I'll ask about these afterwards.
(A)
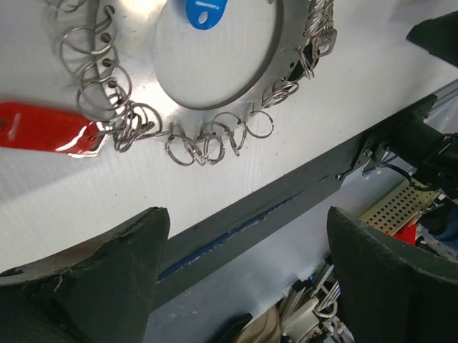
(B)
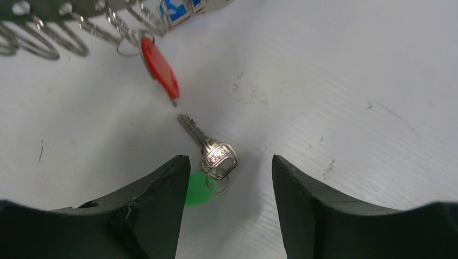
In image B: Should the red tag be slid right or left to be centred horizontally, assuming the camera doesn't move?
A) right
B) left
A
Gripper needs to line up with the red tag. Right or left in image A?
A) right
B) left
B
